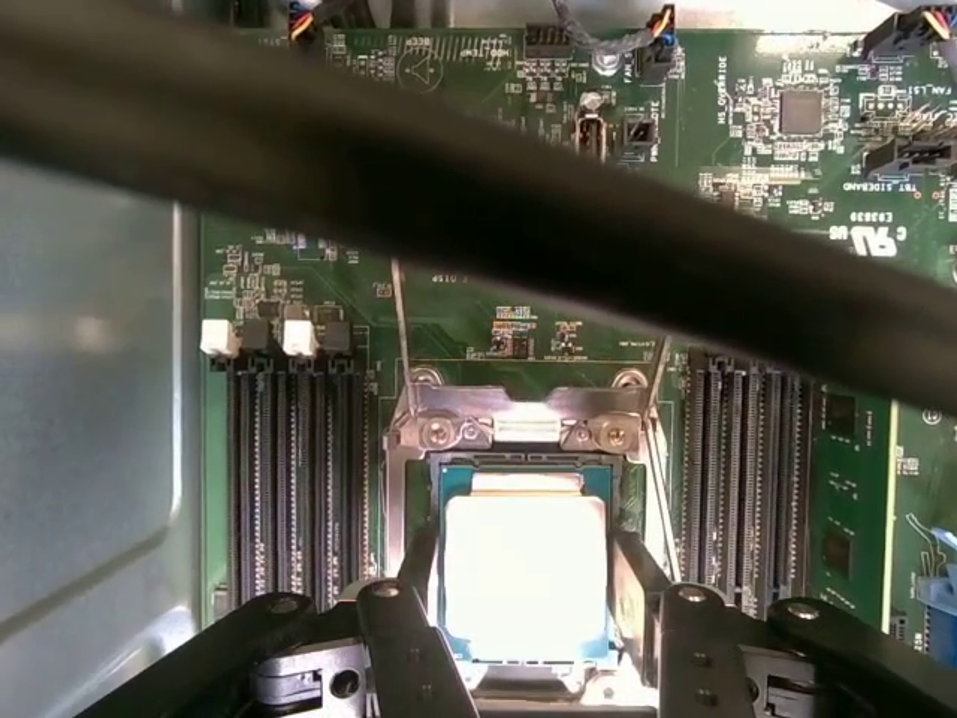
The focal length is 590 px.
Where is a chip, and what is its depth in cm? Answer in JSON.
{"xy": [802, 105], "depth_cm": 15.5}
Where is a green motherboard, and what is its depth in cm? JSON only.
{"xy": [763, 123], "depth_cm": 15.6}
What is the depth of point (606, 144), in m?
0.155
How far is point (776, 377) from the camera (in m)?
0.155
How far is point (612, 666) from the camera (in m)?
0.159
